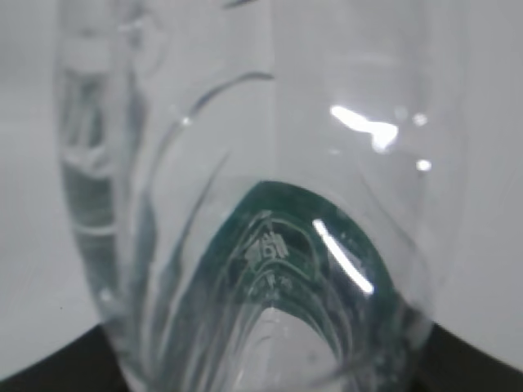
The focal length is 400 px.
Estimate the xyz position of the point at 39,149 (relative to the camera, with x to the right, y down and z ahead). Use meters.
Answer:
(-0.118, -0.016, 0.213)

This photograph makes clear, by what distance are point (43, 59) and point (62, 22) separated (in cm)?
2.8

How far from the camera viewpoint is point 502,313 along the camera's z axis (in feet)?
1.157

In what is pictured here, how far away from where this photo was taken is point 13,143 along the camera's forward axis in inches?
7.68

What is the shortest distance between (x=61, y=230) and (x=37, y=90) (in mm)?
82

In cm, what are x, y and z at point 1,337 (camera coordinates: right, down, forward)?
(-13.1, 7.9, 20.2)

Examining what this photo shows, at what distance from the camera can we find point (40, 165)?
0.705 feet

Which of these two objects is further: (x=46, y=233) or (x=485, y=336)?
(x=485, y=336)

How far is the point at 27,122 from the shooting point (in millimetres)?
202

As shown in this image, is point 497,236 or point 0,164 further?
point 497,236

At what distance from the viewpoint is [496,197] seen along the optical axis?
356 millimetres

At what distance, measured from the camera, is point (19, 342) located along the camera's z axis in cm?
21.5

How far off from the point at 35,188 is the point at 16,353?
8.8 centimetres

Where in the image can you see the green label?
[302, 245]

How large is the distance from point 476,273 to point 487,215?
0.052 meters

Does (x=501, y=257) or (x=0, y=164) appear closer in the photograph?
(x=0, y=164)

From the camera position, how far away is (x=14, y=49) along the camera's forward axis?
0.189 meters

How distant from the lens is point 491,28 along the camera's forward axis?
0.371 m
